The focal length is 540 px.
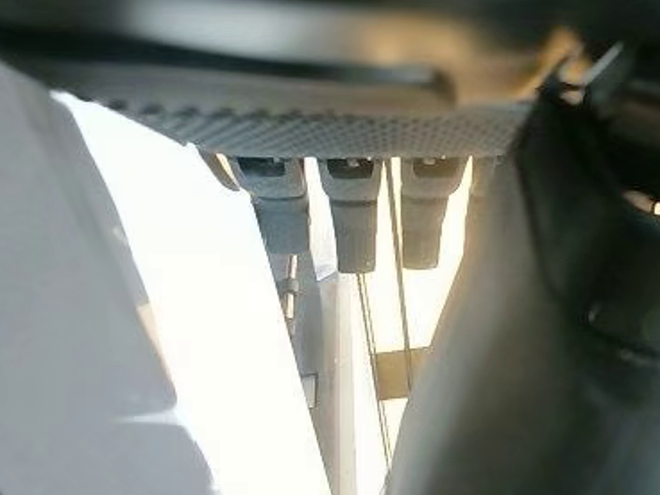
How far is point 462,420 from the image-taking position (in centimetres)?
6.0

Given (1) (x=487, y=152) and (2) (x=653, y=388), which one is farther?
(1) (x=487, y=152)

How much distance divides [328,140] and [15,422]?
7.8 cm

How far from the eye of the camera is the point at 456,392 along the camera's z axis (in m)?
0.060

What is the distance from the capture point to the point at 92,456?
0.110 m

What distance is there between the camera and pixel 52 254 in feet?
0.284

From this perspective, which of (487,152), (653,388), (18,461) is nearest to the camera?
(653,388)

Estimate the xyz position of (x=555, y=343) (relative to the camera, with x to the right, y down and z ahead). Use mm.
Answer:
(22, 9, 50)

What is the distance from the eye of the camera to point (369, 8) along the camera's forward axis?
0.165 feet

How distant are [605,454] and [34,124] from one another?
7.8 centimetres

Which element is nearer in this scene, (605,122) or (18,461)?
(605,122)

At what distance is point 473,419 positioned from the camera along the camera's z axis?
0.058 m

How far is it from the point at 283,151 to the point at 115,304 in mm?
36

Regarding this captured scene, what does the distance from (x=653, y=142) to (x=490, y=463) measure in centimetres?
3.8

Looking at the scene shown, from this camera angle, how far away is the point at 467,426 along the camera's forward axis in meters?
0.059

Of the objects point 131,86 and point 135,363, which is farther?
point 135,363

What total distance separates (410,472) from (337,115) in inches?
1.81

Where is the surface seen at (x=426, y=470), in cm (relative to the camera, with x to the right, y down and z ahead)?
(1.2, 2.8, 6.5)

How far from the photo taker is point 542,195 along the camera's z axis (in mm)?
52

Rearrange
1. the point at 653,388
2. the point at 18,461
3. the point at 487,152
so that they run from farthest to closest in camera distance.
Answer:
1. the point at 18,461
2. the point at 487,152
3. the point at 653,388

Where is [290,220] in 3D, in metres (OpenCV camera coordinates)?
(-0.009, -0.006, 0.131)

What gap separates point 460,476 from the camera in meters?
0.061
